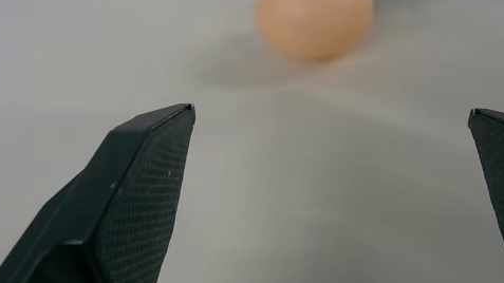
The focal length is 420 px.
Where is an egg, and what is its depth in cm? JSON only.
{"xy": [314, 10], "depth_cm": 16.2}
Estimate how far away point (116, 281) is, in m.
0.06
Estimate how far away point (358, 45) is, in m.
0.18
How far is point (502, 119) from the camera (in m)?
0.09
